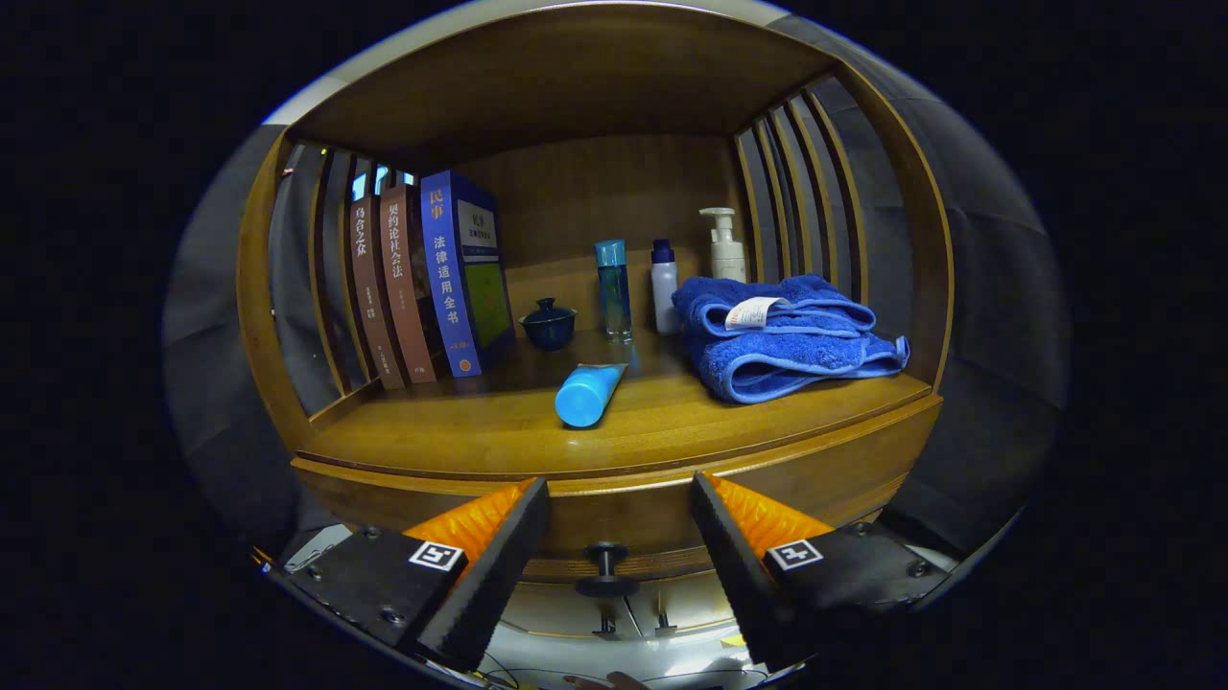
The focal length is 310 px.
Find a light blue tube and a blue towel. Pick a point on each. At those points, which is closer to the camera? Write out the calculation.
Light blue tube: at (586, 391), depth ~ 19.9 cm
Blue towel: at (820, 312), depth ~ 22.0 cm
Compare the depths: 19.9 < 22.0
Closer to the camera: light blue tube
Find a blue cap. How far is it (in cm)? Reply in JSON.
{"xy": [611, 252], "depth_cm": 37.3}
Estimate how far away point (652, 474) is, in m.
0.153
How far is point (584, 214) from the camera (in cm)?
43.9
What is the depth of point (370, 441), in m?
0.192
